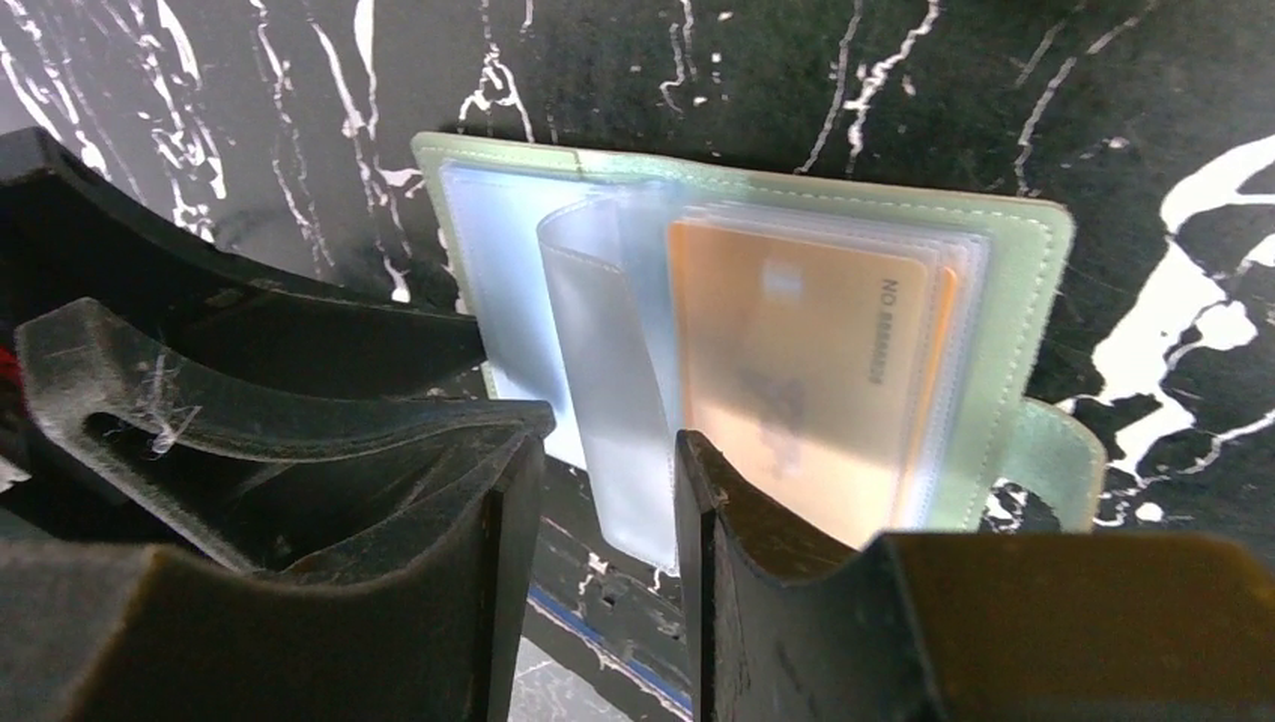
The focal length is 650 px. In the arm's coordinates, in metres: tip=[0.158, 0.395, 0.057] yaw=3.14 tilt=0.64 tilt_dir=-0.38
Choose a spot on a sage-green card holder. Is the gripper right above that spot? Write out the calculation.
Sage-green card holder: at (671, 285)
Going straight down, the gripper lands at: (641, 408)
Gap right in the image ≈ 0.000 m
Gap up in the image ≈ 0.029 m
Image right, in the arm's axes = (cos(yaw), sin(yaw)) = (cos(3.14), sin(3.14)) = (-1.000, 0.002)
Image up, in the arm's axes = (-sin(yaw), cos(yaw)) = (-0.002, -1.000)
Move = gap right * image right + gap up * image up = 0.000 * (-1.000, 0.002) + 0.029 * (-0.002, -1.000) = (0.000, -0.029) m
Goal = tip + move = (0.158, 0.395) + (0.000, -0.029) = (0.158, 0.366) m
Distance to move = sqrt(0.000^2 + (-0.029)^2) = 0.029 m
Lined up (within 0.02 m)? 0.029 >= 0.02, so no
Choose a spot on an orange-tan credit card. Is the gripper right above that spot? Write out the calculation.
Orange-tan credit card: at (803, 342)
Going straight down, the gripper lands at: (641, 408)
Gap right in the image ≈ 0.033 m
Gap up in the image ≈ 0.024 m
Image right, in the arm's axes = (cos(yaw), sin(yaw)) = (cos(3.14), sin(3.14)) = (-1.000, 0.002)
Image up, in the arm's axes = (-sin(yaw), cos(yaw)) = (-0.002, -1.000)
Move = gap right * image right + gap up * image up = 0.033 * (-1.000, 0.002) + 0.024 * (-0.002, -1.000) = (-0.033, -0.024) m
Goal = tip + move = (0.158, 0.395) + (-0.033, -0.024) = (0.125, 0.371) m
Distance to move = sqrt((-0.033)^2 + (-0.024)^2) = 0.041 m
Lined up (within 0.02 m)? 0.041 >= 0.02, so no
